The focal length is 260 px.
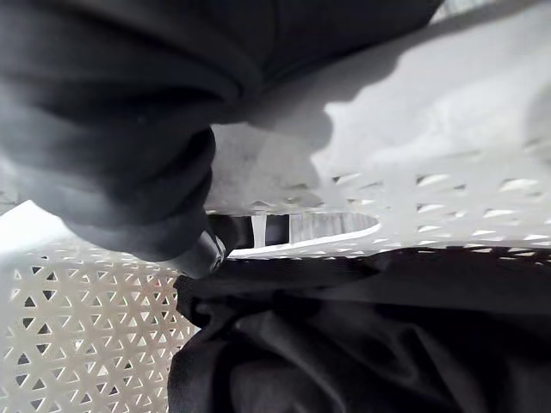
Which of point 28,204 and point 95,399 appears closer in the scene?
point 28,204

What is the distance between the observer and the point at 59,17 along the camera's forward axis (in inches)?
1.17

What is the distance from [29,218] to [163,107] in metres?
0.117

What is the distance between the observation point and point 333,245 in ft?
0.495

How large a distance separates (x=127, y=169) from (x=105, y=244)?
36 mm

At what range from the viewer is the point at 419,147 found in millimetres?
65

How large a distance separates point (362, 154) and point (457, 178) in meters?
0.030

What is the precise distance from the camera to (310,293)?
17.8 centimetres

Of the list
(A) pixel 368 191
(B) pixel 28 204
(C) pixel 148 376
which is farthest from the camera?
(C) pixel 148 376

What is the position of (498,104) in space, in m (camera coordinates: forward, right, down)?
(0.053, 0.047, -0.023)

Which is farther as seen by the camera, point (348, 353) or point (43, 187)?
point (348, 353)

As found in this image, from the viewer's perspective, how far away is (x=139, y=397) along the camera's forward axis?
204 mm

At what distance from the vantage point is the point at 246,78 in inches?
2.00

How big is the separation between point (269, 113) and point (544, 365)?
7.31 inches

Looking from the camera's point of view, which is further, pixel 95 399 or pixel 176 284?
pixel 176 284

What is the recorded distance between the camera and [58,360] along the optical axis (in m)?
0.172

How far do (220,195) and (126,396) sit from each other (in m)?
0.199

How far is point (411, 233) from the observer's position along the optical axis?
125 mm

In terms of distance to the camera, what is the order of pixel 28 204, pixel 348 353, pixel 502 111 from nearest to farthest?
1. pixel 502 111
2. pixel 28 204
3. pixel 348 353

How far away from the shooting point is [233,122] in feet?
0.216

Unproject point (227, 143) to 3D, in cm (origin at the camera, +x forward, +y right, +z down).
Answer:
(7.3, -1.1, -2.1)

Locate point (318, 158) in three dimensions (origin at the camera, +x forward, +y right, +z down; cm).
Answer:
(7.4, 1.5, -1.7)
